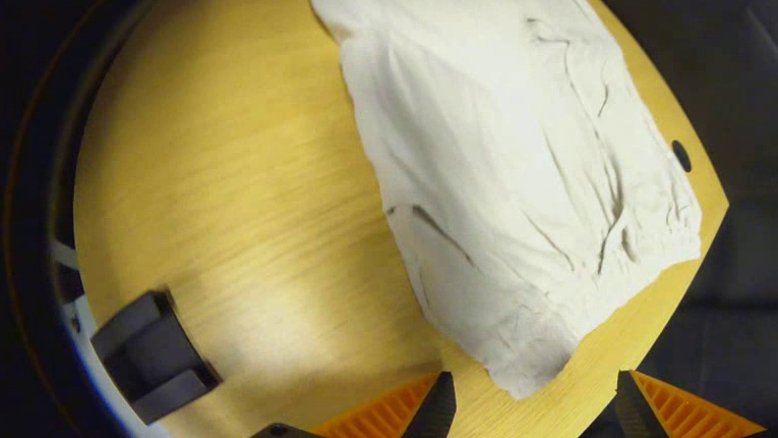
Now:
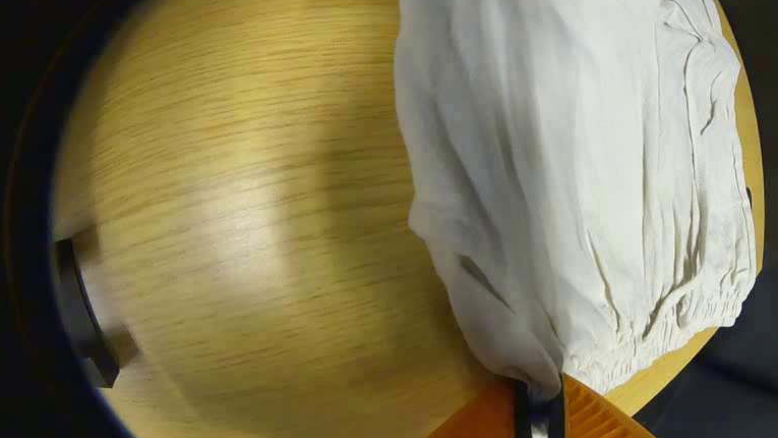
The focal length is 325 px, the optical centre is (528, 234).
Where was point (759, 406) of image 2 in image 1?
out of view
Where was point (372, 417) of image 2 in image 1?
[423, 374]
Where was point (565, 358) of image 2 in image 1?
[549, 294]
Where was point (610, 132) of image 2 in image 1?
[516, 135]
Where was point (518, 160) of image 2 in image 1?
[457, 170]
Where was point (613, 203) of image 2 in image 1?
[538, 180]
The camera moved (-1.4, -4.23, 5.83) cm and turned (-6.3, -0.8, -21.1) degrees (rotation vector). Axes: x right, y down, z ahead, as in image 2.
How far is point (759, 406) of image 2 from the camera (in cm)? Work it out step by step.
Same point in image 1: out of view, so can't triangulate
Depth by eye ≈ 35.1 cm
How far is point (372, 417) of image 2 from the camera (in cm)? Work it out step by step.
Same point in image 1: (423, 374)
Lens distortion: too large to triangulate
Depth by eye ≈ 10.2 cm
